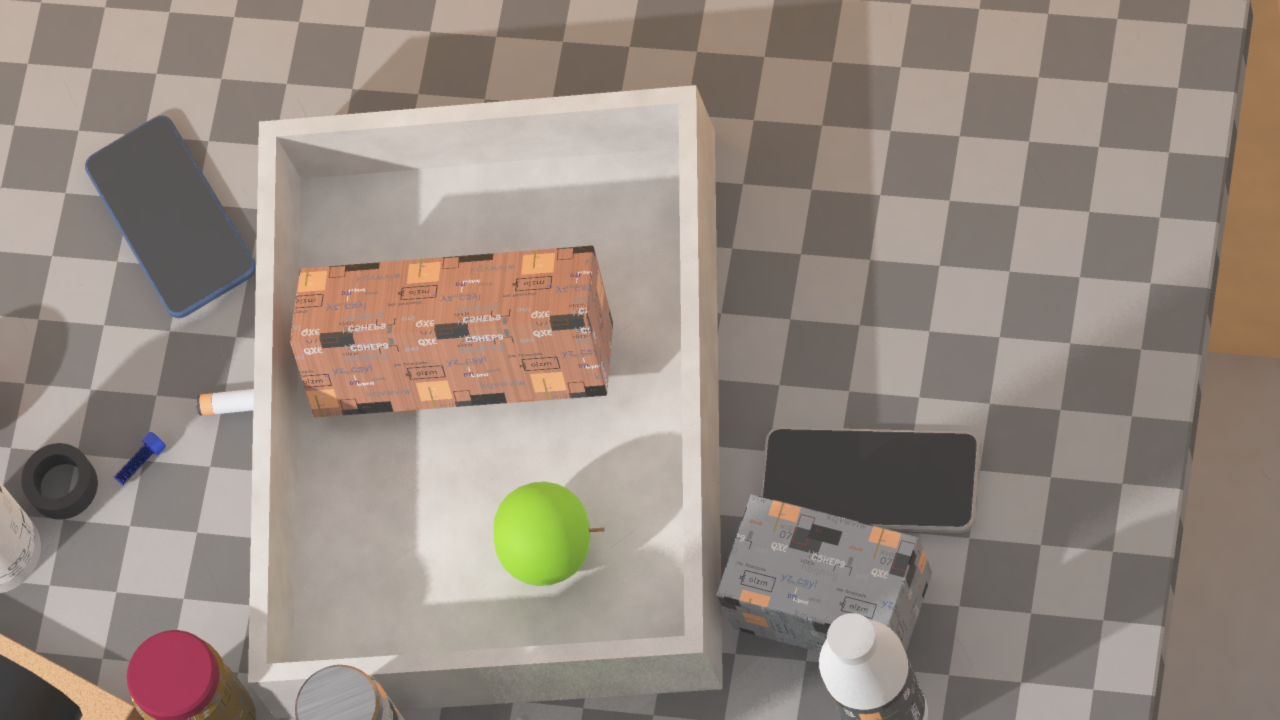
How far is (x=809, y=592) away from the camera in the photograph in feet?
11.819

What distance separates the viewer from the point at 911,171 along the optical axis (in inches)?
148.61

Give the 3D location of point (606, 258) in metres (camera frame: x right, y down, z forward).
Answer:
(-0.023, -0.069, 3.788)

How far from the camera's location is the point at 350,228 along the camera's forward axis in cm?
383.1

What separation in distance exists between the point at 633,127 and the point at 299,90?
0.838 feet

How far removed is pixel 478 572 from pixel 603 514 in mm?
91

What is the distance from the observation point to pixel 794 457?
12.154ft

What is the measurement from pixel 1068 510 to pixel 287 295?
0.550 metres

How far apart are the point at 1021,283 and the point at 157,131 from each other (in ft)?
2.020

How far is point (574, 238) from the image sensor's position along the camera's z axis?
3.798 m

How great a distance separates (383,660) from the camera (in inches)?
142.97

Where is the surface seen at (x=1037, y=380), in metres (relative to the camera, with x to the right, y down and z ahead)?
(0.262, 0.014, 3.702)

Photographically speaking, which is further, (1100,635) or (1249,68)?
(1249,68)

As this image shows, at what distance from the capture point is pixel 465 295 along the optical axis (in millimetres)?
3704

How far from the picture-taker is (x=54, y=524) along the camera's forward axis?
379.2cm

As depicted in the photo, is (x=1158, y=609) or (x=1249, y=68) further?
(x=1249, y=68)

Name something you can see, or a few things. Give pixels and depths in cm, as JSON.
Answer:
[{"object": "bottle", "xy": [869, 672], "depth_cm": 350.8}]
